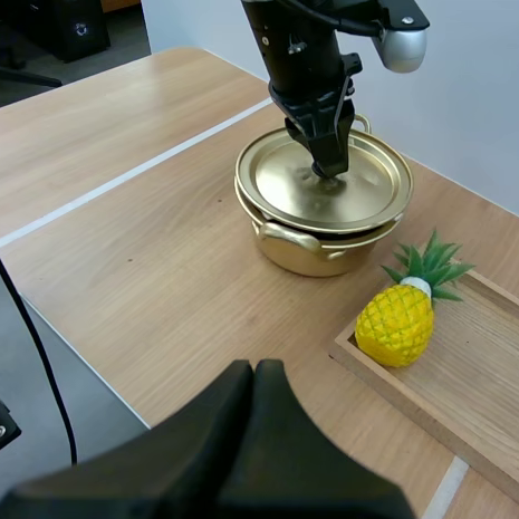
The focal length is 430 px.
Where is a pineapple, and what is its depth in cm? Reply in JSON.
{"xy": [395, 324], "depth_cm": 32.8}
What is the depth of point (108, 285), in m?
0.40
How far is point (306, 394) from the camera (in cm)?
35.3
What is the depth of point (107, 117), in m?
0.57
